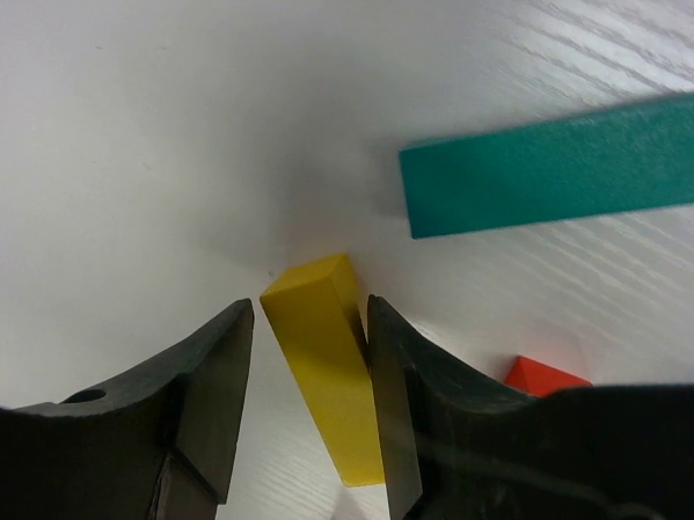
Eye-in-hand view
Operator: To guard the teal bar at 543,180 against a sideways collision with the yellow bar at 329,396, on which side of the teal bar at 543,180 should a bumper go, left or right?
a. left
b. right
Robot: a
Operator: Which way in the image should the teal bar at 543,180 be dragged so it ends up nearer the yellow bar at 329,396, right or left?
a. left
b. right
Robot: a
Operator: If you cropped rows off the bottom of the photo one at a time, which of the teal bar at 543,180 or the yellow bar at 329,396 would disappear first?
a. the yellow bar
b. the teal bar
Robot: a
